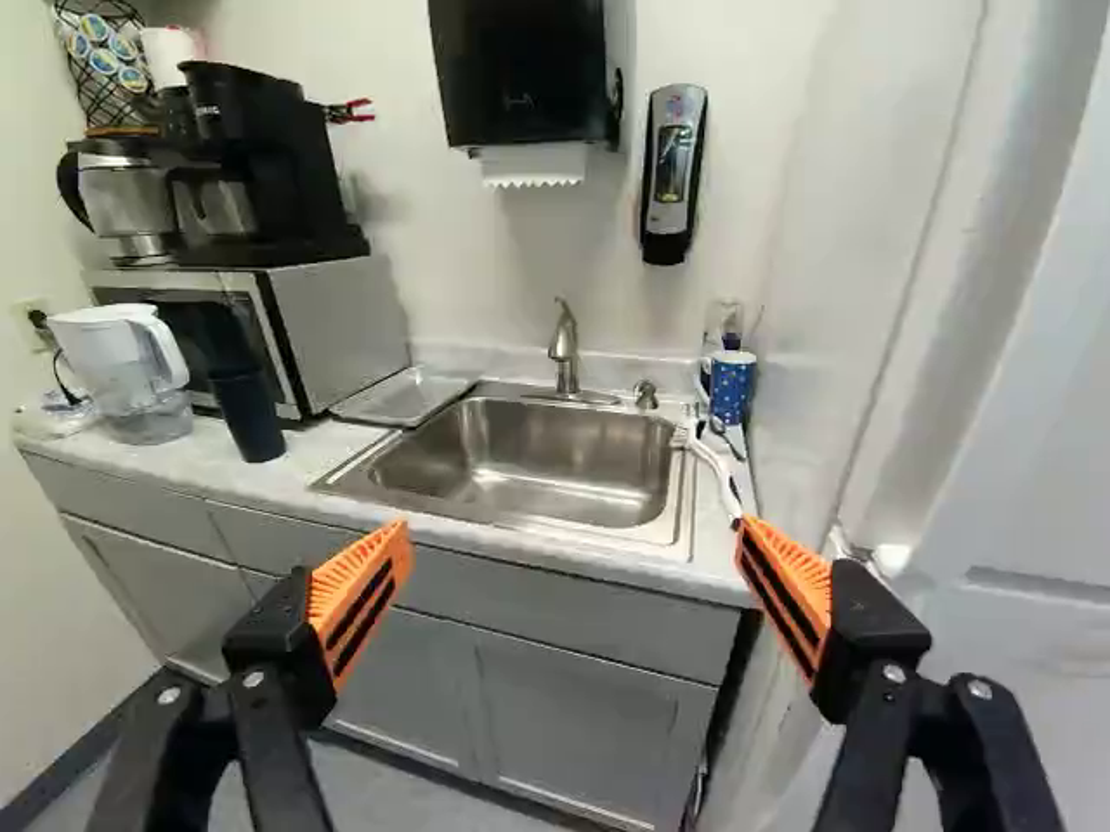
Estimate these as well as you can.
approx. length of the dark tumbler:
6.1 in
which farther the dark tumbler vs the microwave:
the microwave
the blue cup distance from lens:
31.0 in
